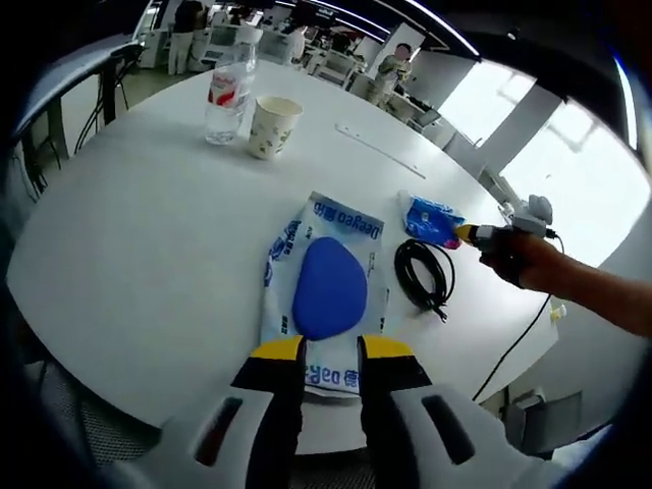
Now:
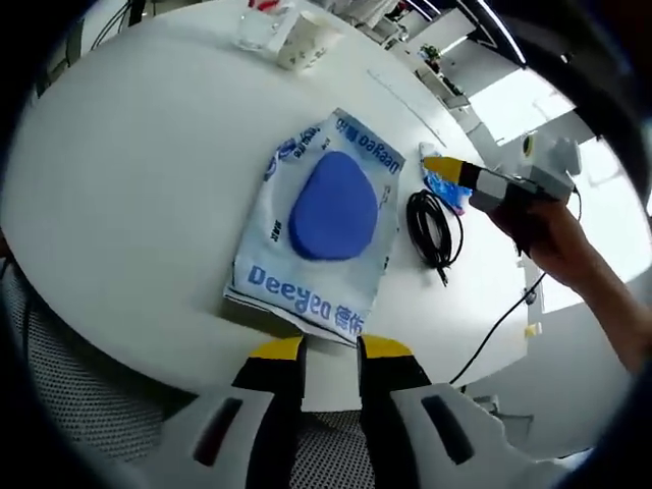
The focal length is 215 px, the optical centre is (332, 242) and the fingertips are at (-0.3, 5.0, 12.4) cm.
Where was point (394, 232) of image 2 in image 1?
[385, 294]
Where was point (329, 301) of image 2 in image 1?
[337, 369]
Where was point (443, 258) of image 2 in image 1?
[439, 296]
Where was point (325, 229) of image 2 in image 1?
[324, 311]
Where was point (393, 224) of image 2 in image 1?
[383, 287]
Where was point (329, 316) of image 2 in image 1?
[339, 381]
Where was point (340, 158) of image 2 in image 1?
[324, 242]
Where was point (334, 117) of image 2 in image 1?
[311, 203]
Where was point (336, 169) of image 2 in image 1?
[323, 254]
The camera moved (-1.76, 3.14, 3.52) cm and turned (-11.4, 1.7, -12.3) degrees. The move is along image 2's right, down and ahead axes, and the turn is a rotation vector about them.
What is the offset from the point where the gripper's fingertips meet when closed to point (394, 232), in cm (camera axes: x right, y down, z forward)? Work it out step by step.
Same point in image 1: (385, 294)
Lens distortion: too large to triangulate
Depth ~ 21.2 cm
Right of the camera ~ 6.3 cm
Down from the camera ~ -1.0 cm
Offset = (right, down, depth) - fingertips = (6.3, -1.0, 21.2) - (-0.3, 5.0, 12.4) = (6.6, -6.0, 8.8) cm
Between the fingers? no
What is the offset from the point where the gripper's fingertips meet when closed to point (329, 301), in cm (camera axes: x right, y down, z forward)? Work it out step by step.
Same point in image 1: (337, 369)
Lens distortion: too large to triangulate
Depth ~ 13.6 cm
Right of the camera = (x - centre x) * depth / focal length = (329 - 332) * 13.6 / 215 = -0.2 cm
Down from the camera = (y - centre y) * depth / focal length = (301 - 242) * 13.6 / 215 = 3.7 cm
Offset = (right, down, depth) - fingertips = (-0.2, 3.7, 13.6) - (-0.3, 5.0, 12.4) = (0.1, -1.3, 1.2) cm
Between the fingers? maybe
